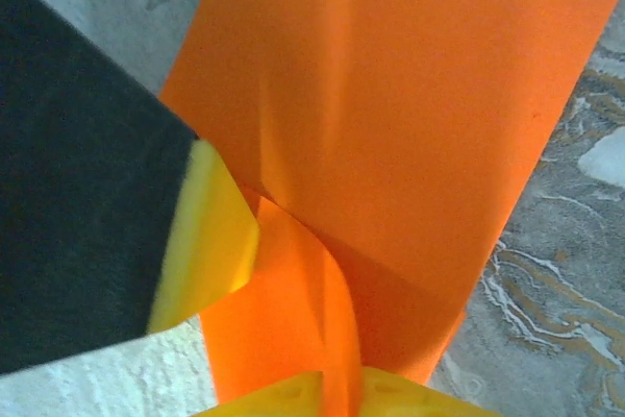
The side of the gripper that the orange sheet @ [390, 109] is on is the right.
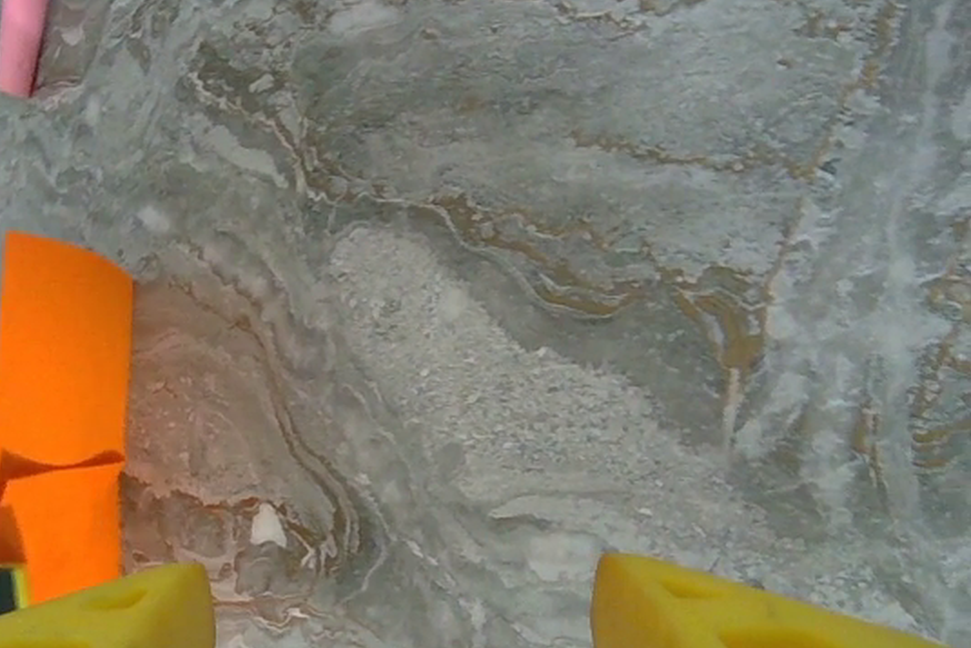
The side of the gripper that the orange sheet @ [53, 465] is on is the left.
